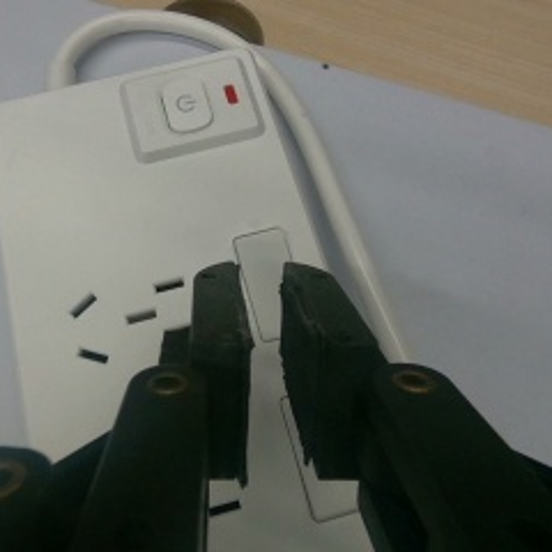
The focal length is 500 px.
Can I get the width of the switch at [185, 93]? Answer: around 1.2cm
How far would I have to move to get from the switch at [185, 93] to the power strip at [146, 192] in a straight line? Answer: around 3.3cm
